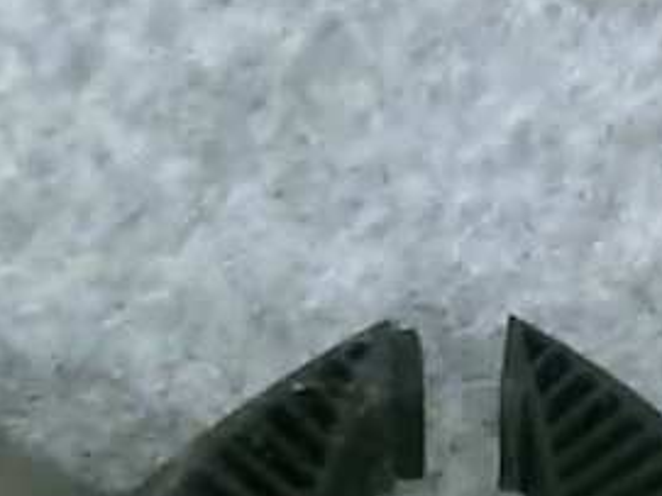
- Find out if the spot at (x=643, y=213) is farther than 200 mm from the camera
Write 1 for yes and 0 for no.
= 0
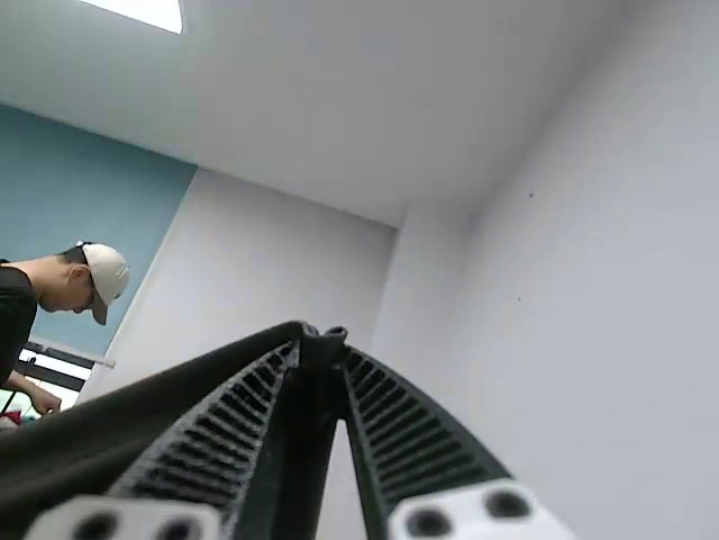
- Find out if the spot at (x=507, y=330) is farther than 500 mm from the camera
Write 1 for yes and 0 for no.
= 1
